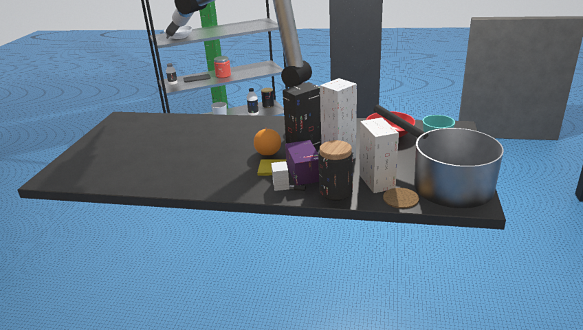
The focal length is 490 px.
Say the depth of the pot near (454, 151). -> roughly 1.29 m
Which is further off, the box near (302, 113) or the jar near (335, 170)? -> the box
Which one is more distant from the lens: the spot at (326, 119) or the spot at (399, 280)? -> the spot at (399, 280)
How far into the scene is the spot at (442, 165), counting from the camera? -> roughly 1.11 m
